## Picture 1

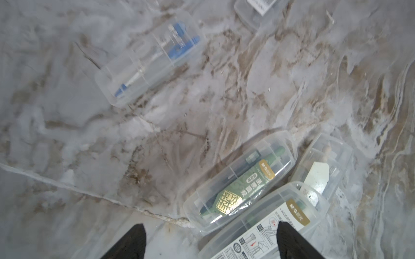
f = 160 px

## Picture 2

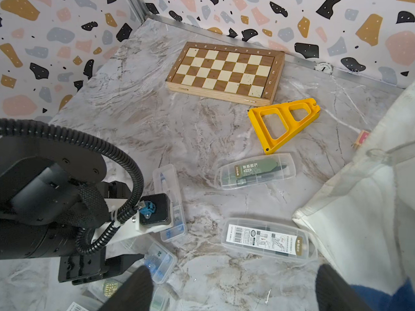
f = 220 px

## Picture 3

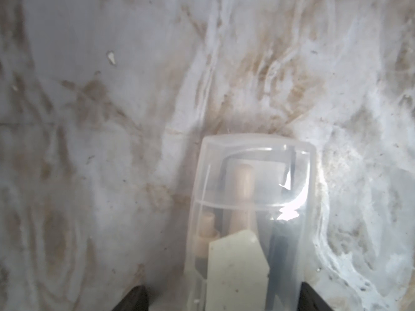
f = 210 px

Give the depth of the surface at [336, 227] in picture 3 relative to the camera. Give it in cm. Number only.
8.8
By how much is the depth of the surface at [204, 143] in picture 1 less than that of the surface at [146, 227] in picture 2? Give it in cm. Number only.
7.6
